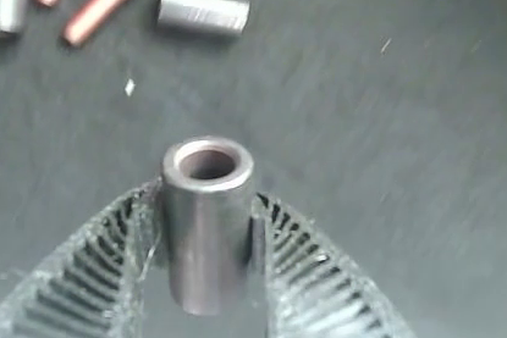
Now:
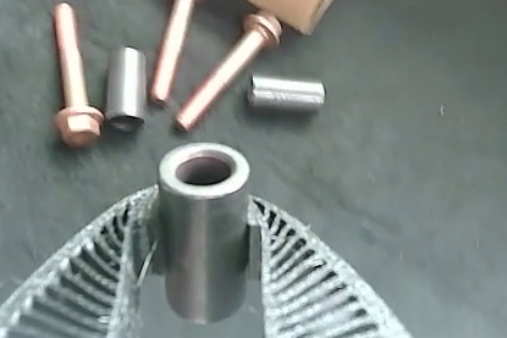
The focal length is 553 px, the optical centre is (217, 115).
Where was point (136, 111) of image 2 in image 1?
[14, 21]
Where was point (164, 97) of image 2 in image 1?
[51, 0]
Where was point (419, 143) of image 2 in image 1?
[346, 78]
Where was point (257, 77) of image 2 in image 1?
out of view
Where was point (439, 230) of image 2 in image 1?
[342, 177]
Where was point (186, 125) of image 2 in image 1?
[79, 39]
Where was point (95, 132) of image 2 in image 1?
out of view
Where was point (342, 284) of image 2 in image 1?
on the gripper
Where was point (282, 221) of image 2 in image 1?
on the gripper
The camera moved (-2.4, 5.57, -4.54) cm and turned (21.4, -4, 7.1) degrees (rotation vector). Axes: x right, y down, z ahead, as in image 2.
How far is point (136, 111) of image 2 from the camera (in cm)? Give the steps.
Match in image 1: (14, 21)
Lens distortion: small
Corrected for the turn = (14, 21) rotated by (-21.4, 4, -7.1) degrees = (57, 253)
Shift in y = 253 - 111 = 142 px
Pixels from centre = 253 - 115 = 138 px
Depth = (focal length * move down - pixels from centre * move ahead) / shift = (553 * 5.57 - 138 * (-4.54)) / 142 = (3080.21 - (-626.52)) / 142 = 3706.73 / 142 = 26.1 cm
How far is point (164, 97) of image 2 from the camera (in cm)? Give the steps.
Match in image 1: (51, 0)
Lens distortion: small
Corrected for the turn = (51, 0) rotated by (-21.4, 4, -7.1) degrees = (93, 228)
Shift in y = 228 - 97 = 131 px
Pixels from centre = 228 - 115 = 113 px
Depth = (focal length * move down - pixels from centre * move ahead) / shift = (553 * 5.57 - 113 * (-4.54)) / 131 = (3080.21 - (-513.02)) / 131 = 3593.23 / 131 = 27.4 cm
